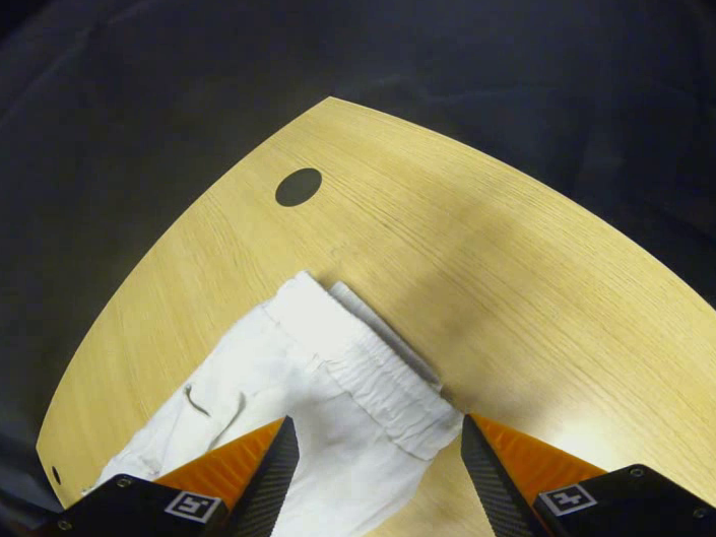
The camera's distance to the trousers seen at (334,435) comes out to 6.9 inches.
The table seen at (530,259) sits 7.9 inches from the camera.
Compared with point (425,525), point (303,222) is farther from the lens by 6.4 inches.
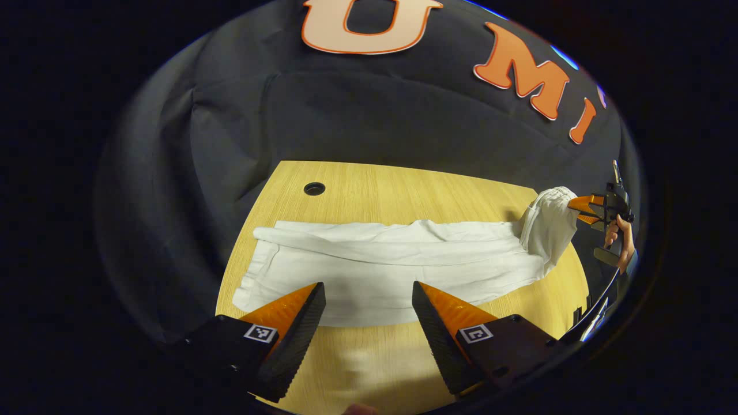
The camera's distance to point (273,133) comes out to 18.7 inches.
The wooden table seen at (403,184) sits 22.2 inches from the camera.
